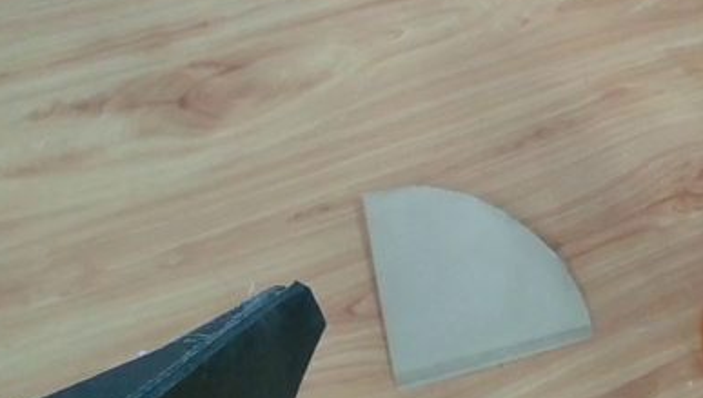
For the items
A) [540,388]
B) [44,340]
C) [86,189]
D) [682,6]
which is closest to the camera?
[540,388]

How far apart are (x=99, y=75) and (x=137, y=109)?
3.9 cm

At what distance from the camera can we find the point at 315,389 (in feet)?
1.419

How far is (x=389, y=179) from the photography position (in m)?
0.493

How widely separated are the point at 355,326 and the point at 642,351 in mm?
162

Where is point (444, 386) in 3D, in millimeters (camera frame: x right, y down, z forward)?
(51, 102, 425)

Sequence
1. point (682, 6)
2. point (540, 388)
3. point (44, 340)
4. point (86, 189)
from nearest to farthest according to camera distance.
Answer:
point (540, 388) < point (44, 340) < point (86, 189) < point (682, 6)

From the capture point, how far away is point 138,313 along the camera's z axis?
46.5 centimetres

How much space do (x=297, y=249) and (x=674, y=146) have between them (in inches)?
9.81

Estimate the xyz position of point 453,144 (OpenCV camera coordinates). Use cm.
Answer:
(6.6, -3.5, 50.2)

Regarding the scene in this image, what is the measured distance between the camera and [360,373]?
17.09 inches

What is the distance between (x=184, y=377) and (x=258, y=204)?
0.389 metres

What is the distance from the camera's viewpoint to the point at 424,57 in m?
0.539

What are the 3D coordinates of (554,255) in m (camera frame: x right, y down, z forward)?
(0.117, 0.032, 0.440)

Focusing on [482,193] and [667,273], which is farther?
[482,193]

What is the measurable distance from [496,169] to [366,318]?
0.126m

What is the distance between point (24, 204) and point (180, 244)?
9.5 cm

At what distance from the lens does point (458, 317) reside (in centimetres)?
43.7

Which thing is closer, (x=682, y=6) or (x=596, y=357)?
(x=596, y=357)

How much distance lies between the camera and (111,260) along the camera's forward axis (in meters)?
0.483

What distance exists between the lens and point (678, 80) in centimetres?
51.3

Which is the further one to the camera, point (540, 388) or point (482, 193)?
point (482, 193)

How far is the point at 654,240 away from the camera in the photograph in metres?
0.455
